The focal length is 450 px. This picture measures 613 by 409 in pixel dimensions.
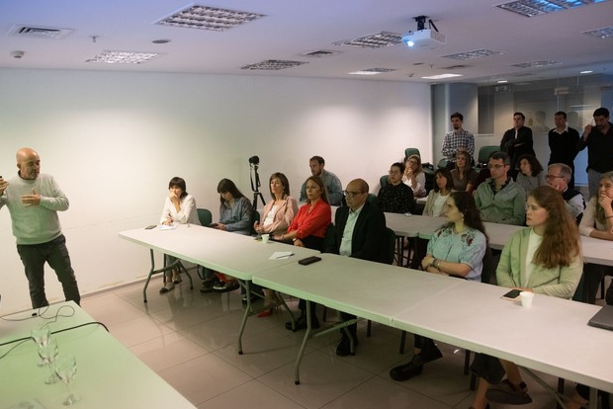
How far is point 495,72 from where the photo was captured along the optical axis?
8.89 meters

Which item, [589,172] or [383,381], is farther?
[589,172]

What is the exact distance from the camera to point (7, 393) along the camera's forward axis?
1894 millimetres

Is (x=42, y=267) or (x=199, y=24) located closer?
(x=199, y=24)

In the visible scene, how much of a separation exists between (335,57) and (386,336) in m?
3.45

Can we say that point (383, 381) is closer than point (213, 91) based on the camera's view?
Yes

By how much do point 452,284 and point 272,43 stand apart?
9.67 ft

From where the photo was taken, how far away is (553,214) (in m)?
2.59

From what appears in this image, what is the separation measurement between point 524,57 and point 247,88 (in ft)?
13.6

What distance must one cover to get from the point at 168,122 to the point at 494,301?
15.9ft

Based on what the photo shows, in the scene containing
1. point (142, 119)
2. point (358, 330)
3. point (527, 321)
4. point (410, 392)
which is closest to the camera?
point (527, 321)

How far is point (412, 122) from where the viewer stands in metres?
10.1

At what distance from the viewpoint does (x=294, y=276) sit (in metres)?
3.07

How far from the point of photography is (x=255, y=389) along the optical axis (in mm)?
3165

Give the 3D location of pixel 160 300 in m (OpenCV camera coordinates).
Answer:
(-1.65, 1.09, 5.13)

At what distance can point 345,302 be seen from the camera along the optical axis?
2531 millimetres

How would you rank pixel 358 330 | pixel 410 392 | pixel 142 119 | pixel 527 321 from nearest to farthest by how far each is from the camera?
pixel 527 321
pixel 410 392
pixel 358 330
pixel 142 119

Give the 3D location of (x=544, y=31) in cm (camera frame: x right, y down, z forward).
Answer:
(245, -178, 470)

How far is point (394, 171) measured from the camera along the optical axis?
5.55m

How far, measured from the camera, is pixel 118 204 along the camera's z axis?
564 cm

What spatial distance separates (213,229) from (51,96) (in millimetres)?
2364

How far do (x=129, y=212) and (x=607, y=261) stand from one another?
5045 mm

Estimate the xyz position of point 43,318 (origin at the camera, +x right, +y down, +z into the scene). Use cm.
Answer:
(-158, 69, 272)
